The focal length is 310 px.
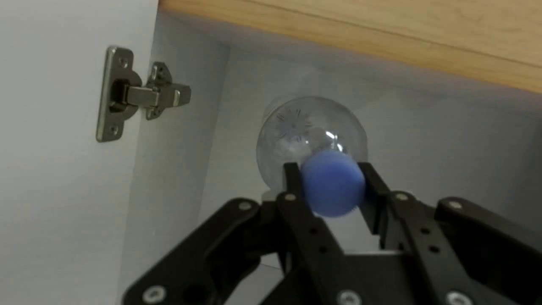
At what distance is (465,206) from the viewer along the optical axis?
119 millimetres

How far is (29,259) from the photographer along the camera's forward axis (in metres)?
0.172

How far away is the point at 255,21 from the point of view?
21.8 cm

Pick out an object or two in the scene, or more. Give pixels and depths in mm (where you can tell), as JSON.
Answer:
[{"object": "clear bottle", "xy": [304, 131]}, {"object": "metal hinge", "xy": [144, 96], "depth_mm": 220}, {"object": "open wall cabinet", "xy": [182, 143], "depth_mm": 373}, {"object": "blue cap", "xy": [333, 184], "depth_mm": 153}]

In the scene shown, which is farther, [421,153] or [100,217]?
[421,153]

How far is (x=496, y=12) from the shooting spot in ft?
0.667

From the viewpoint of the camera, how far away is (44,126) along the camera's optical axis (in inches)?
6.32

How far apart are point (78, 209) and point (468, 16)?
0.939 feet

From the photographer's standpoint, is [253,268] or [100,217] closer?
[253,268]

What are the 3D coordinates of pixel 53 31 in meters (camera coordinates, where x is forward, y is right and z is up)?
(0.152, -0.107, 0.060)

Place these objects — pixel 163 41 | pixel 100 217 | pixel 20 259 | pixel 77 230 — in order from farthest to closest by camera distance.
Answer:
pixel 163 41, pixel 100 217, pixel 77 230, pixel 20 259

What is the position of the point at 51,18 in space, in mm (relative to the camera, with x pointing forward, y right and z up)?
(149, -107, 65)

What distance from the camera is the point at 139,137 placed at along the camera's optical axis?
0.259 meters

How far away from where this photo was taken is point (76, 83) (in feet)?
0.572

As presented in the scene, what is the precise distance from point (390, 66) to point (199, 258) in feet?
0.742

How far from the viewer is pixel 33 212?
16.7 centimetres

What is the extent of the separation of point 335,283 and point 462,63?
7.90 inches

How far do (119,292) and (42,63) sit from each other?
22.6 centimetres
